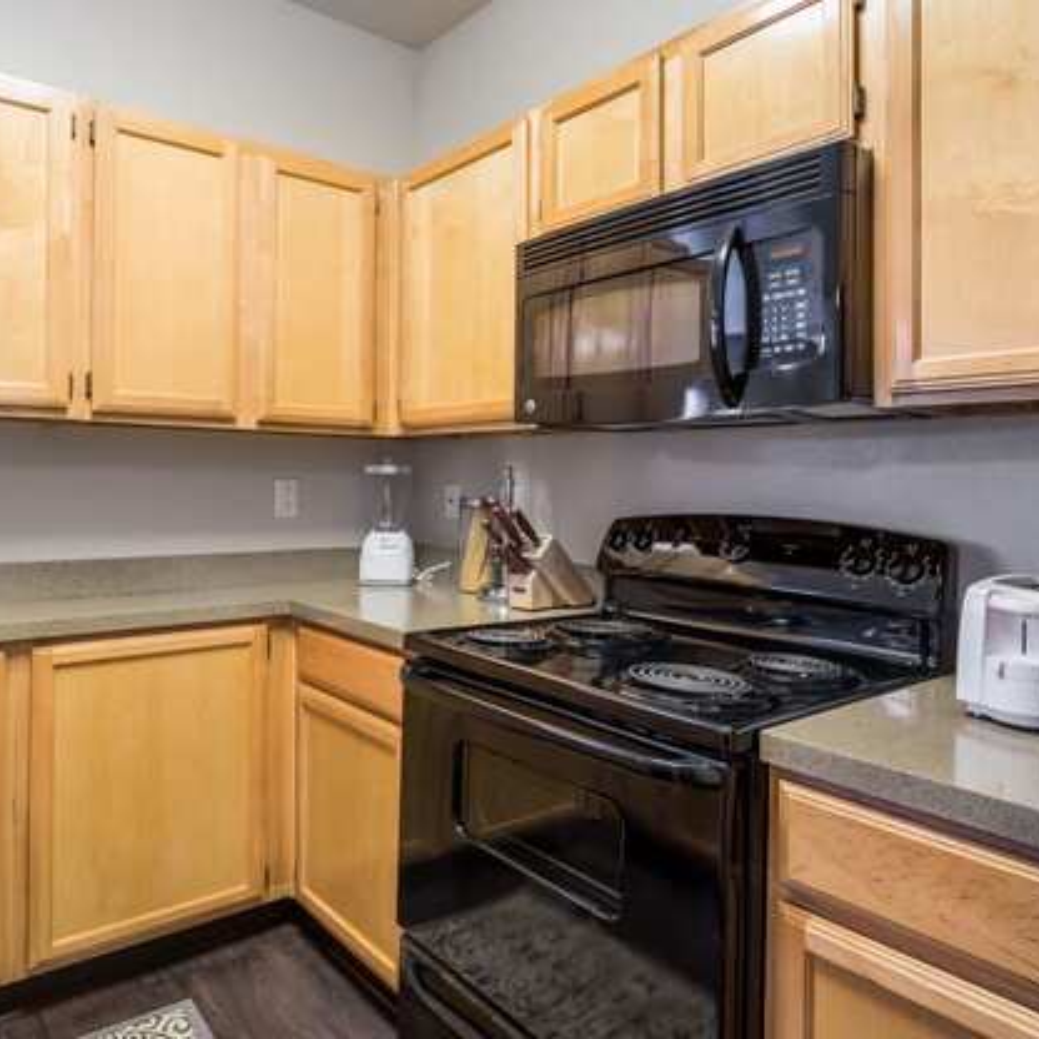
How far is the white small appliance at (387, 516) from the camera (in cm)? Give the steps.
Edges: (386, 461), (386, 586)
Actual span ≈ 35.7 cm
Span in pixels = 586 - 461 = 125 px
Focal length ≈ 850 px
Distance = focal length × actual span / span in pixels = 850 × 35.7 / 125 = 242.8 cm
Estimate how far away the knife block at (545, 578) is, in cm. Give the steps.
Edges: (506, 587), (593, 587)
Actual span ≈ 21.0 cm
Span in pixels = 593 - 506 = 87 px
Distance = focal length × actual span / span in pixels = 850 × 21.0 / 87 = 205.2 cm
